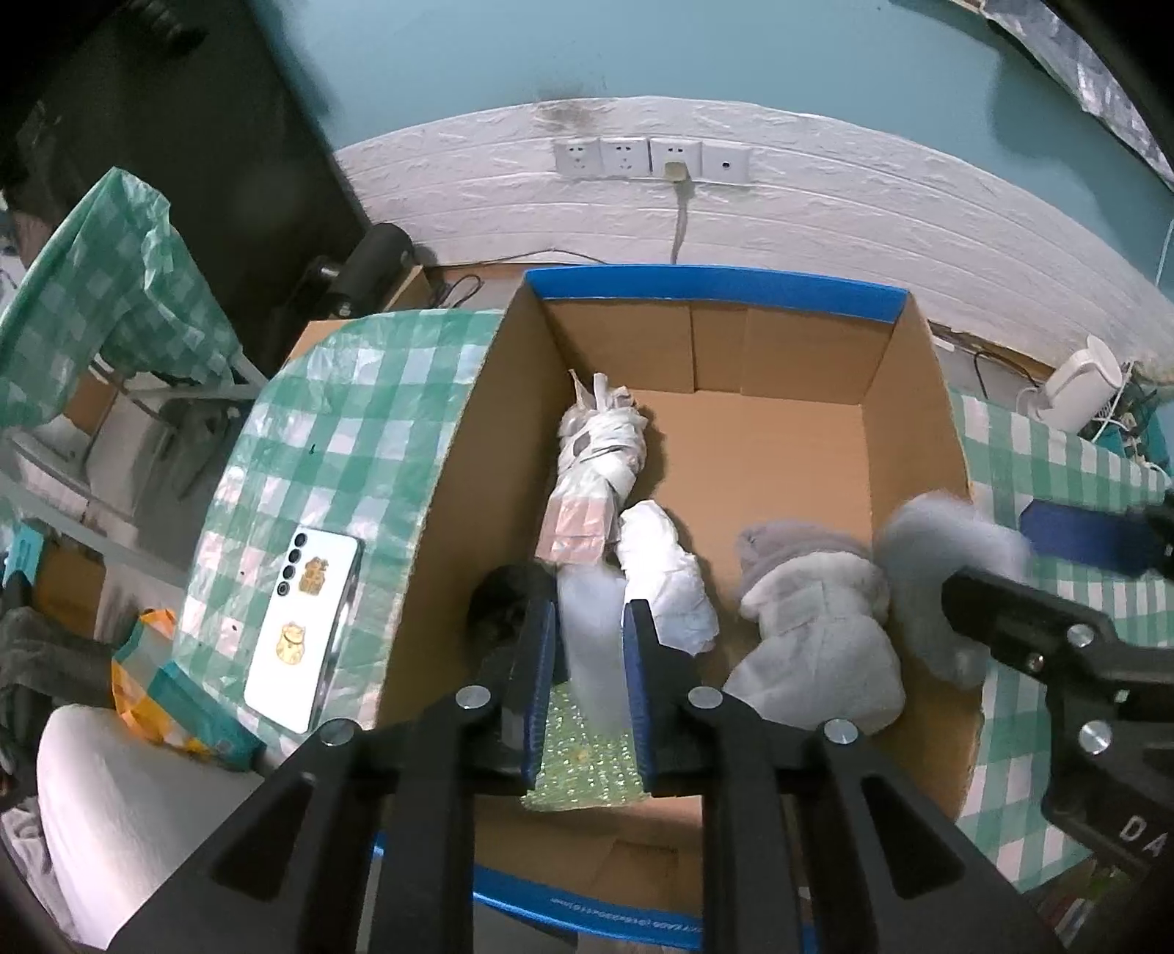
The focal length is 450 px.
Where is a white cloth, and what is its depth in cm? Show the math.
Pixel: (662, 574)
Endpoints: (625, 593), (698, 567)
Apparent size = sqrt((698 - 625)^2 + (593 - 567)^2) = 77 px
True size ≈ 3.8 cm
Depth = focal length * true size / apparent size = 450 * 3.8 / 77 = 22.2 cm
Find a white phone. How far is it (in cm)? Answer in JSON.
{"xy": [312, 597], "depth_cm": 29.2}
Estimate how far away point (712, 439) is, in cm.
28.7
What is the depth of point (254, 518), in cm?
33.3
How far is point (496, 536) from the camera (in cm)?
23.5
